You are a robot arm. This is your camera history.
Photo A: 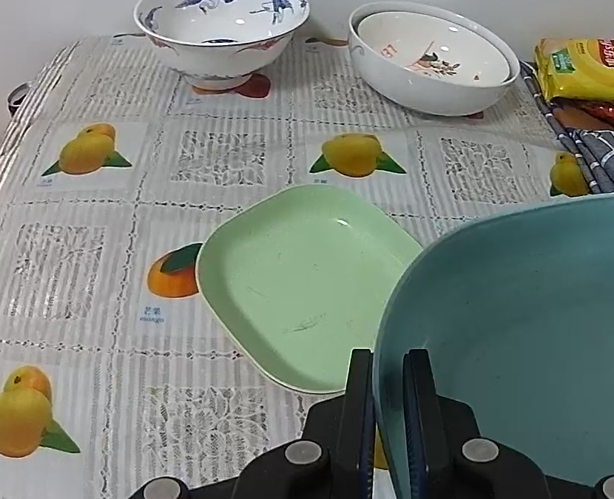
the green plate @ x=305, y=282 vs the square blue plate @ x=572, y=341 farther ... green plate
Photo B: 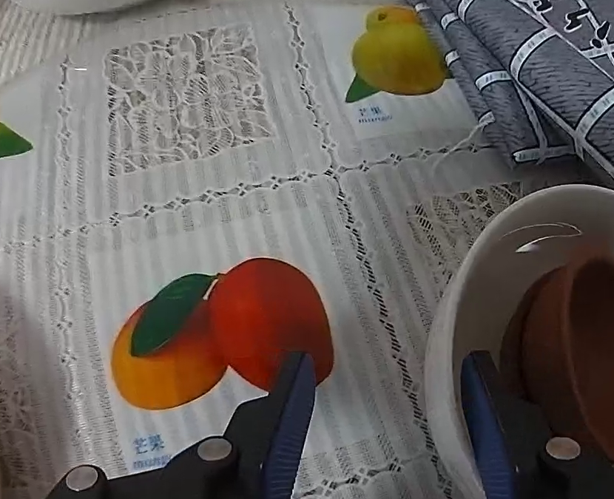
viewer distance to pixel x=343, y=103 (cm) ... 20.9
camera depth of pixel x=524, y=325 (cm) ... 11.8
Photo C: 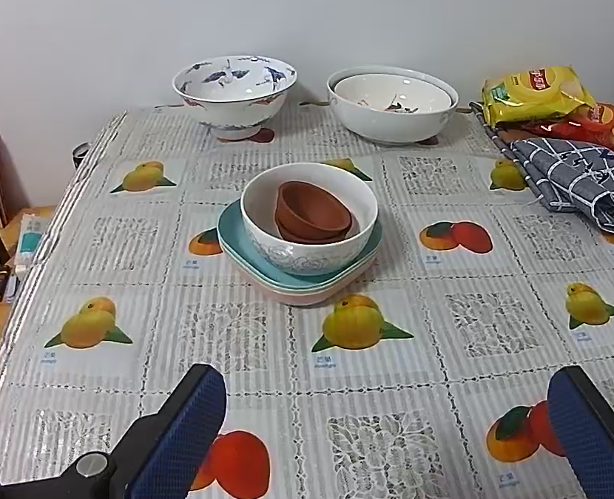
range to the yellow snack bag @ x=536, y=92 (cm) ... 62.4
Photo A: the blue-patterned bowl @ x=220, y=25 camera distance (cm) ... 47.9
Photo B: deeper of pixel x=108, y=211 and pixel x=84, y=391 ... pixel x=108, y=211
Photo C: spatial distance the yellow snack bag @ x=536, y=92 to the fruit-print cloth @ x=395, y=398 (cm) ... 55.1
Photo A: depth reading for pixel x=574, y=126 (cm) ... 47.7
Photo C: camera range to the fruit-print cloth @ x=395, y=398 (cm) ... 33.6
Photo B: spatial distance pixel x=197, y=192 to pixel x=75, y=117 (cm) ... 8.1
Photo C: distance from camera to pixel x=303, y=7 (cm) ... 64.1
